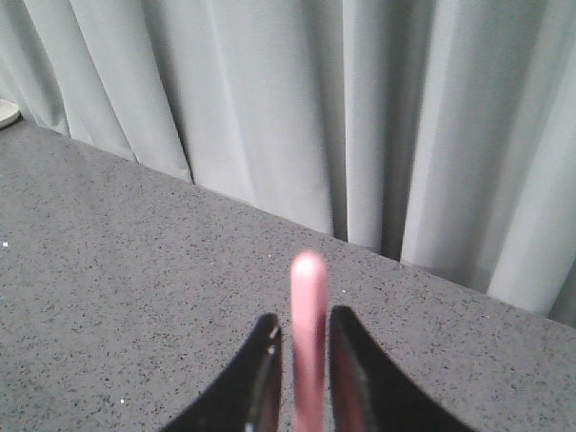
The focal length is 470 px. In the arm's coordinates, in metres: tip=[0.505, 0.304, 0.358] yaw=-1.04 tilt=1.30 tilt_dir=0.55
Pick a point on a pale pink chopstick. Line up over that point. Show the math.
Pale pink chopstick: pixel (309, 275)
Spot straight below the gripper: (313, 346)
Offset right in the image ≈ 0.001 m
Offset up in the image ≈ -0.004 m
Image right, in the arm's axes = (cos(yaw), sin(yaw)) = (cos(-1.04), sin(-1.04)) = (0.506, -0.862)
Image up, in the arm's axes = (-sin(yaw), cos(yaw)) = (0.862, 0.506)
Move = offset right × image right + offset up × image up = 0.001 × (0.506, -0.862) + (-0.004) × (0.862, 0.506) = (-0.003, -0.003) m
New position = tip + move = (0.505, 0.304) + (-0.003, -0.003) = (0.502, 0.301) m
Distance to move = √((-0.003)² + (-0.003)²) = 0.004 m
Already lined up (within 0.02 m)? 0.004 < 0.02, so yes
